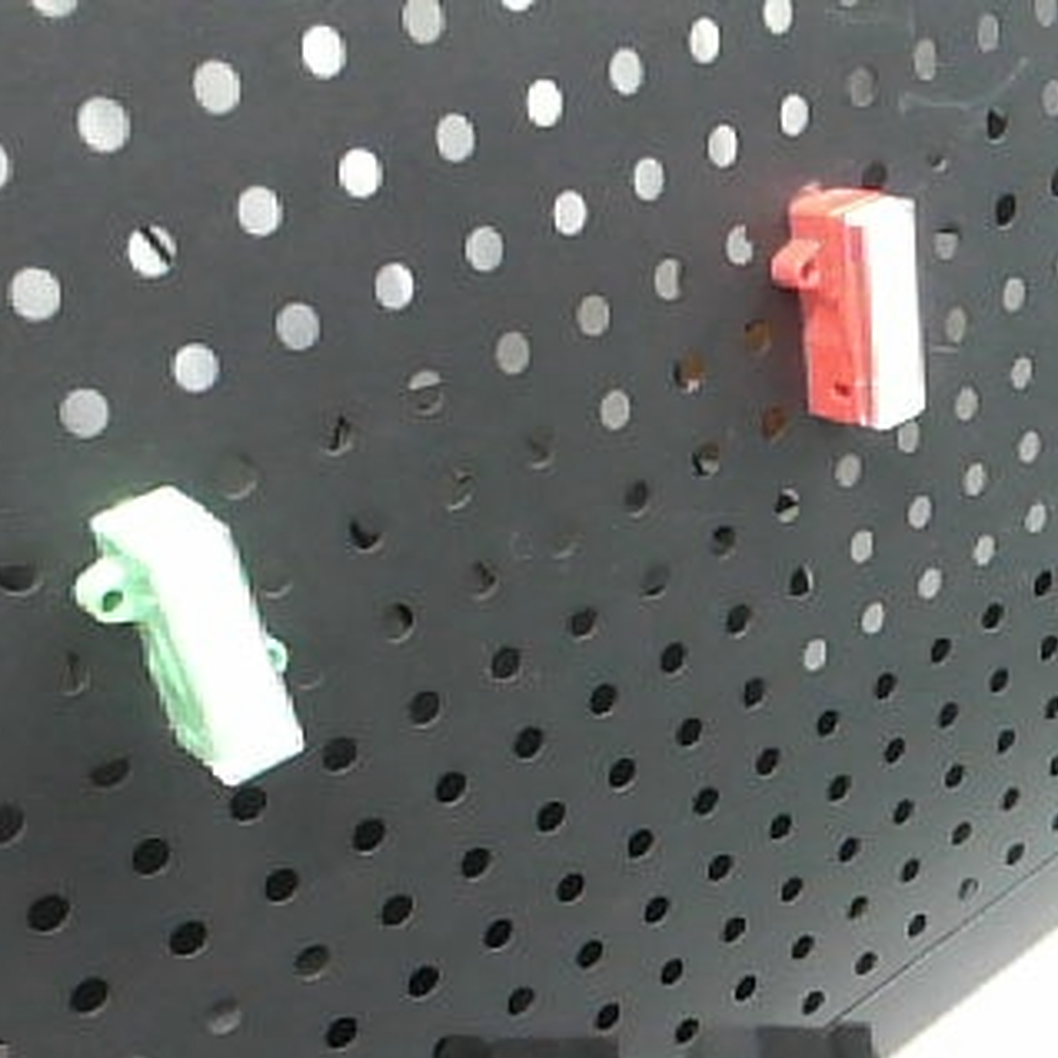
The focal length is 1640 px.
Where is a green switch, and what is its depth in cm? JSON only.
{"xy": [191, 633], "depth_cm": 21.7}
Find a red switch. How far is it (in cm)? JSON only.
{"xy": [850, 307], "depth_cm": 27.5}
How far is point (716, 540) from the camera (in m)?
0.298
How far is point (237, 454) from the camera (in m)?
0.233
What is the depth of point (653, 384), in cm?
27.4
